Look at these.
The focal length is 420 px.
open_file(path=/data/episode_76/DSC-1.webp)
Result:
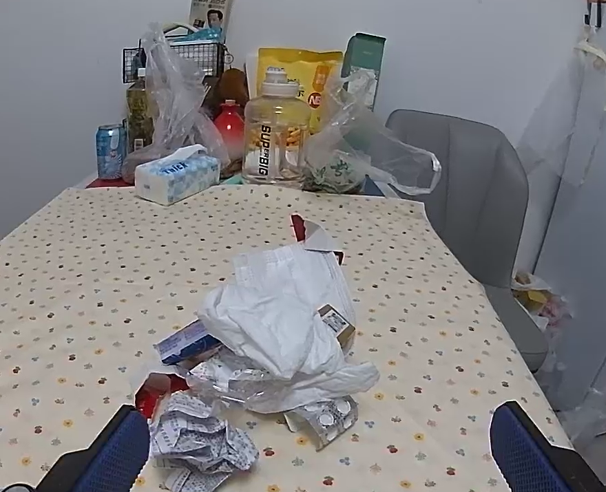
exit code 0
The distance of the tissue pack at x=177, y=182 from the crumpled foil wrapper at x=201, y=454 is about 0.549 meters.
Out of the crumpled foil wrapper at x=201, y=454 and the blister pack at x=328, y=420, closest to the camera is the crumpled foil wrapper.
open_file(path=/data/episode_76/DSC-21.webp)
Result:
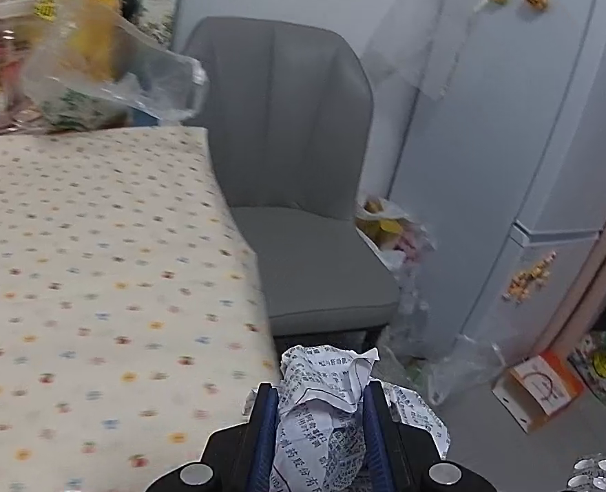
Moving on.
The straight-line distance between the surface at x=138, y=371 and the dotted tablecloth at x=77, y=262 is 0.126 meters.
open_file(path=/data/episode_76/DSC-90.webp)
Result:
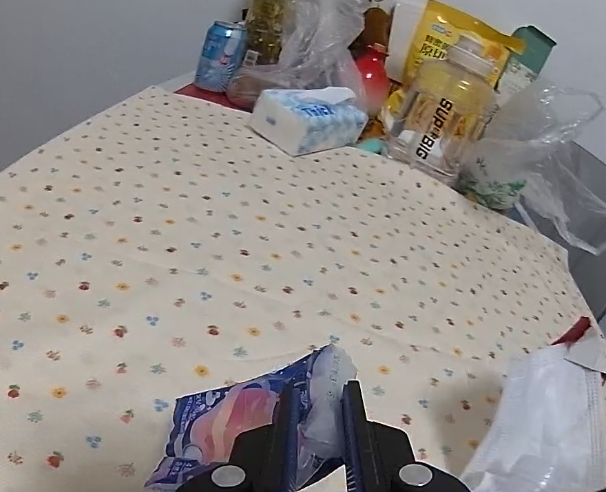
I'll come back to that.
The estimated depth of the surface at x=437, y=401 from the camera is 0.262 meters.
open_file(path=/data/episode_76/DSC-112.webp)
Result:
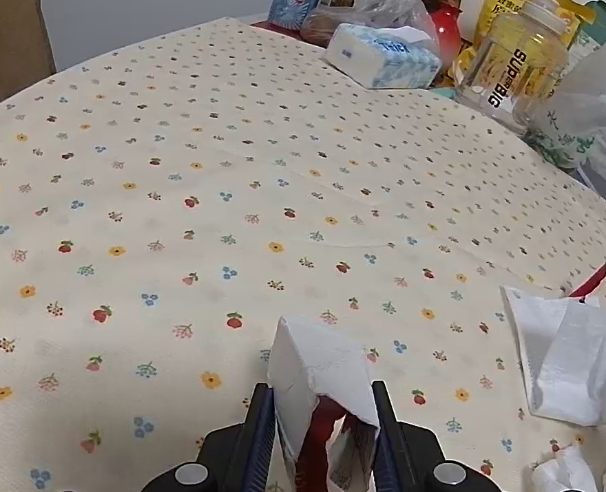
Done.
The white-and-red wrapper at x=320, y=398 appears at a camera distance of 0.086 meters.
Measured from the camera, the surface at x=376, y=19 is 0.589 meters away.
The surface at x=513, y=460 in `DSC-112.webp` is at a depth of 0.164 meters.
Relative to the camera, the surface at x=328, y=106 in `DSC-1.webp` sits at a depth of 0.690 meters.
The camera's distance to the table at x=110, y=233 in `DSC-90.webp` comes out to 0.292 meters.
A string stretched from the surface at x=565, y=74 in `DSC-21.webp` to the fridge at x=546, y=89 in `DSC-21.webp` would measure 0.066 meters.
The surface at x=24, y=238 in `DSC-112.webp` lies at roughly 0.173 meters from the camera.
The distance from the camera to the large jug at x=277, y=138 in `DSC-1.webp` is 0.732 meters.
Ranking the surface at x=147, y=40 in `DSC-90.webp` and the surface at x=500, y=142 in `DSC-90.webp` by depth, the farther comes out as the surface at x=147, y=40 in `DSC-90.webp`.
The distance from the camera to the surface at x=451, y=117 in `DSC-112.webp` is 0.515 meters.
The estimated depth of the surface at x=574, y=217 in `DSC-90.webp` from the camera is 0.540 meters.
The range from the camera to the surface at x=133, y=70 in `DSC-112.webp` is 0.339 meters.
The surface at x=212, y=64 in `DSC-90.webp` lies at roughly 0.608 meters from the camera.
